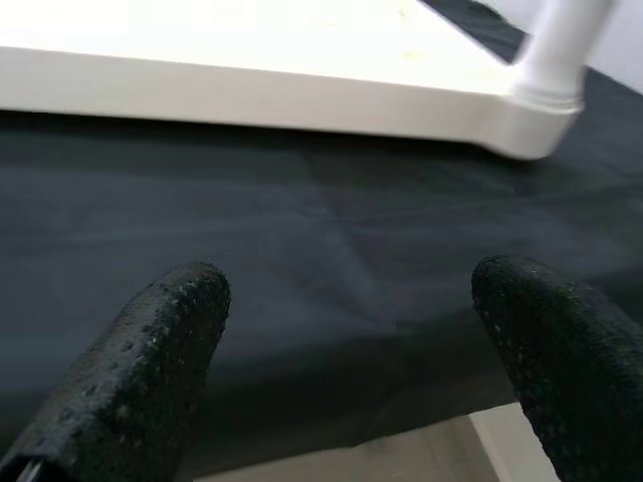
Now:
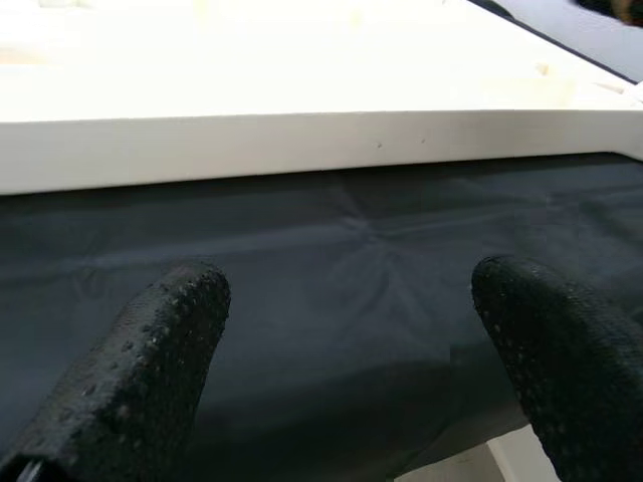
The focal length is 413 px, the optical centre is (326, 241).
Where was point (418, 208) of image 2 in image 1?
[384, 197]
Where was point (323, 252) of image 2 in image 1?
[283, 237]
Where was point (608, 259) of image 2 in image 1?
[570, 247]
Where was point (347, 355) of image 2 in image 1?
[296, 332]
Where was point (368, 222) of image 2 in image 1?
[332, 210]
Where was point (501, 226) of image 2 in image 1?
[466, 215]
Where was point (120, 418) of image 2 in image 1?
on the gripper
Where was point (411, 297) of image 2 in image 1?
[366, 280]
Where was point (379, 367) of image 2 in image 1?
[327, 343]
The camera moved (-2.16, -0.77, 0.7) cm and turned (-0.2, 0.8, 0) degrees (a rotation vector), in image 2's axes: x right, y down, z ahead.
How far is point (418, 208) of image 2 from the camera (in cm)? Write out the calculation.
Match in image 1: (384, 197)
Lens distortion: small
Corrected for the turn = (384, 197) rotated by (0.2, -0.8, 0) degrees = (378, 196)
Shift in x = 378 - 418 = -40 px
Pixels from centre = 378 - 326 = 52 px
Depth = (focal length · move right - pixels from centre · move ahead) / shift = (413 · (-2.16) - 52 · 0.7) / (-40) = (-892.08 - 36.4) / (-40) = -928.48 / (-40) = 23.2 cm
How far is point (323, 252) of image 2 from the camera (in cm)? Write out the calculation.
Match in image 1: (283, 237)
Lens distortion: small
Corrected for the turn = (283, 237) rotated by (0.2, -0.8, 0) degrees = (277, 236)
Shift in x = 277 - 323 = -46 px
Pixels from centre = 277 - 326 = -49 px
Depth = (focal length · move right - pixels from centre · move ahead) / shift = (413 · (-2.16) - (-49) · 0.7) / (-46) = (-892.08 - (-34.3)) / (-46) = -857.78 / (-46) = 18.6 cm
